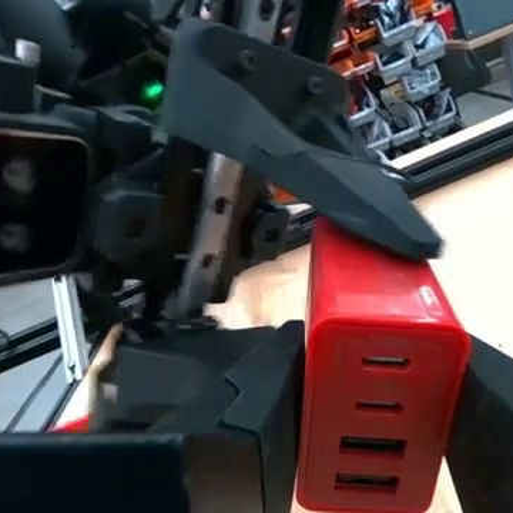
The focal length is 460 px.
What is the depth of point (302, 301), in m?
0.476
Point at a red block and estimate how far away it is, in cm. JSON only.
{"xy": [388, 337], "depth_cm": 7.9}
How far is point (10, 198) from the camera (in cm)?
12.3
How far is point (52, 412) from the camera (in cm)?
48.8
